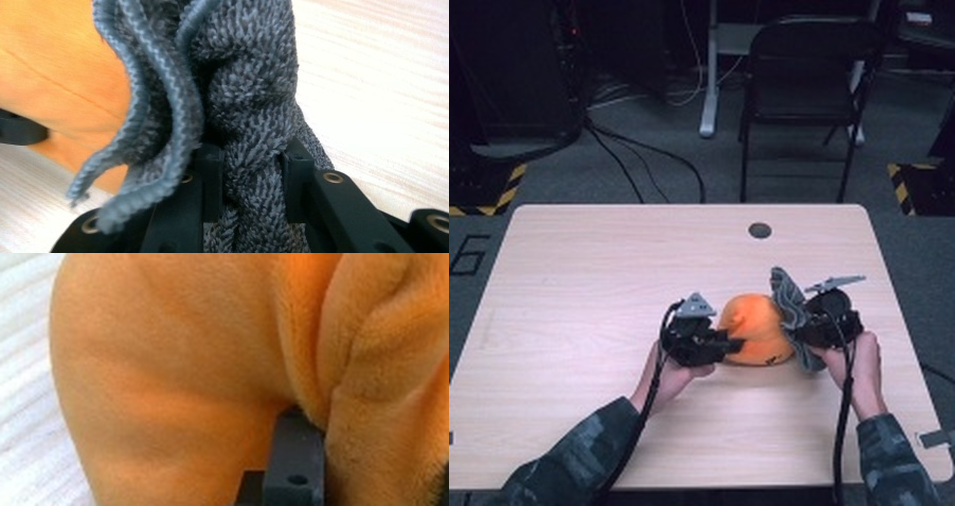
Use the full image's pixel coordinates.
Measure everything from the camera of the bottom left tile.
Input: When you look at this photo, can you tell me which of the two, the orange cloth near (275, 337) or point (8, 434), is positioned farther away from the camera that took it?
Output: point (8, 434)
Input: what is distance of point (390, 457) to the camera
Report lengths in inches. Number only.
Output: 3.1
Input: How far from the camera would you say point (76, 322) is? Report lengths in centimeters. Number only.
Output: 9.8
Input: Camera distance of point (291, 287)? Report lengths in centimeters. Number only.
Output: 7.7
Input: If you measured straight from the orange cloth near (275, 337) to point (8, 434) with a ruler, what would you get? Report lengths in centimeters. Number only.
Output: 12.3
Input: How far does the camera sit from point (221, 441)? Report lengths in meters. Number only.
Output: 0.099
